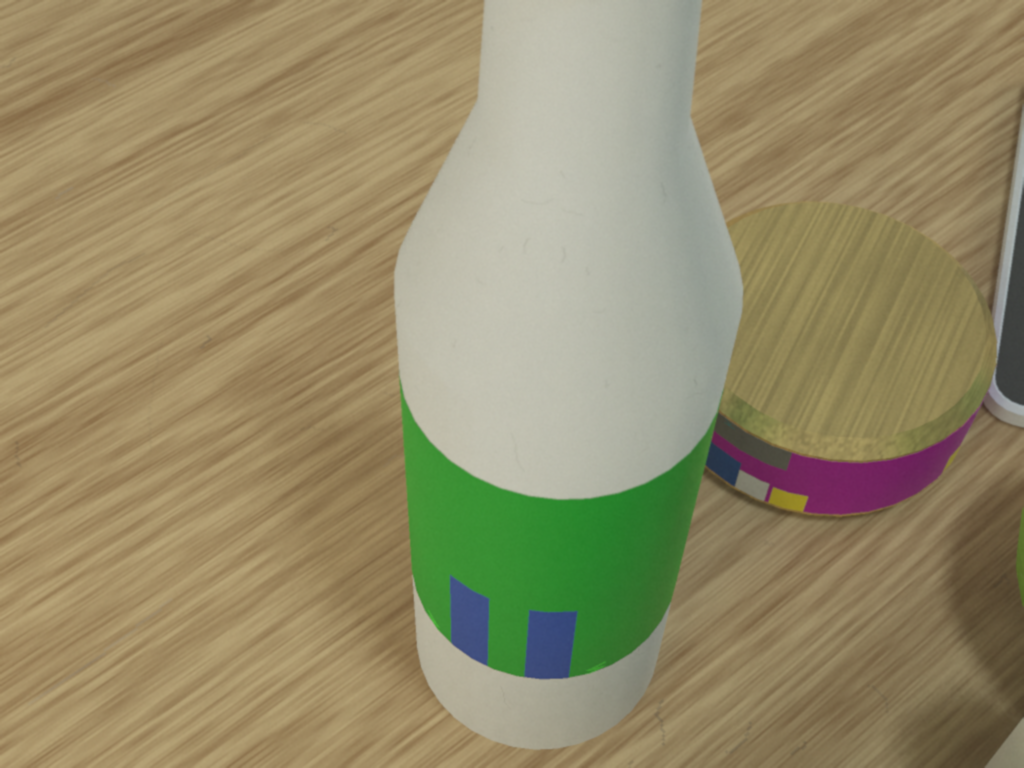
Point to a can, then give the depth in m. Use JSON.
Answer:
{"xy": [847, 360], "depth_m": 0.375}

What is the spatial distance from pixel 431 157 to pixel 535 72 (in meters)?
0.264

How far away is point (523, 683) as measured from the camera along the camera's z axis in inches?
12.64

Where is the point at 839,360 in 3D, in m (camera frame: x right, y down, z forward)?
(0.083, -0.006, 0.375)

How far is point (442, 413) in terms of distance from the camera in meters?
0.251

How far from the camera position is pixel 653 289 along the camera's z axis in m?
0.227

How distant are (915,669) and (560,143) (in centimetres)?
21.0

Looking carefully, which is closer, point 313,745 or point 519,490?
point 519,490

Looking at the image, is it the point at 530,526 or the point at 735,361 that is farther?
the point at 735,361

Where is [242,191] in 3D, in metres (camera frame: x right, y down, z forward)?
(-0.082, -0.058, 0.450)

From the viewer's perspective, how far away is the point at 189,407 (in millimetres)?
405

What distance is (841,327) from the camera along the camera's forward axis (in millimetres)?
381

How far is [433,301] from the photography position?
0.239 m

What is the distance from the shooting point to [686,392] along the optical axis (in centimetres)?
24.2

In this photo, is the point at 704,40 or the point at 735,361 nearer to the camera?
the point at 735,361

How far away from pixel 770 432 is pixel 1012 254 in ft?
0.385

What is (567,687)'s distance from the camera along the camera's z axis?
32.3cm

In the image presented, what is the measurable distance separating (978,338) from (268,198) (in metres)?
0.210
